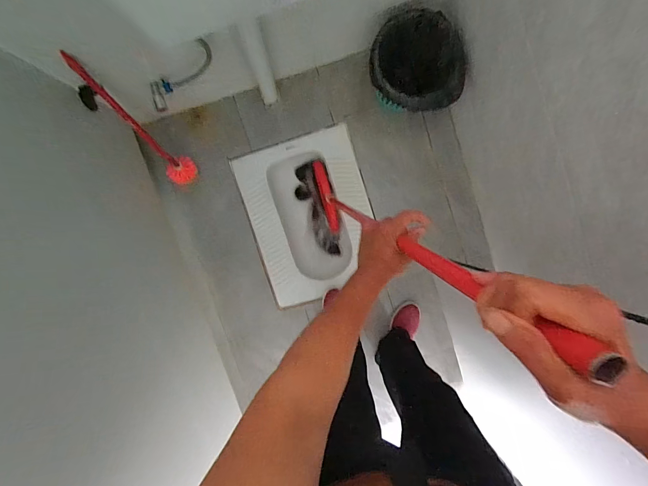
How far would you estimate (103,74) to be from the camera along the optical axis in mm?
848

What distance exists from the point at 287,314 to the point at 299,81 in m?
0.854

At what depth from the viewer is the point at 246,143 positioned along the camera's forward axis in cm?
123.4

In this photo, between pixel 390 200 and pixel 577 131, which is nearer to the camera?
pixel 577 131

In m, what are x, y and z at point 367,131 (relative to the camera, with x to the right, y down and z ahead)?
(0.156, -0.399, 1.206)

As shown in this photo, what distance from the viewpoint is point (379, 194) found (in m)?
1.254

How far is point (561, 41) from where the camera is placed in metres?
0.671

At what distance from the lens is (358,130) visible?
3.959ft

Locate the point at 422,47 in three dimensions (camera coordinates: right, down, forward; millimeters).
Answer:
(297, -592, 1019)

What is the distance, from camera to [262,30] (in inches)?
41.55

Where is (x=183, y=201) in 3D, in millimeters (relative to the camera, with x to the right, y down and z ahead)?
(-503, -148, 1194)

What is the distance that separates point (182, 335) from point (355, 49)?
3.582 ft

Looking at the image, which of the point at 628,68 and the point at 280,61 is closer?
the point at 628,68

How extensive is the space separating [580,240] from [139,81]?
1.230 m

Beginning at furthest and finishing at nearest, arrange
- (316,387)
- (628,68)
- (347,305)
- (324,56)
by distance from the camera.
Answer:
1. (324,56)
2. (628,68)
3. (347,305)
4. (316,387)

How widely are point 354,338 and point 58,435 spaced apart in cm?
64.4

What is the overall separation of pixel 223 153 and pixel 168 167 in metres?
0.195

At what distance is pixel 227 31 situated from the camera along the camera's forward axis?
1021mm

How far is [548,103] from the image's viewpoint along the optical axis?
30.14 inches

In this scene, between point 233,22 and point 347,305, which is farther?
point 233,22

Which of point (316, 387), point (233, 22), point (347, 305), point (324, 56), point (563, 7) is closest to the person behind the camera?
point (316, 387)

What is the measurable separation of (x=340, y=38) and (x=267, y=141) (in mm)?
419

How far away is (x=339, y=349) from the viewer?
0.385 m
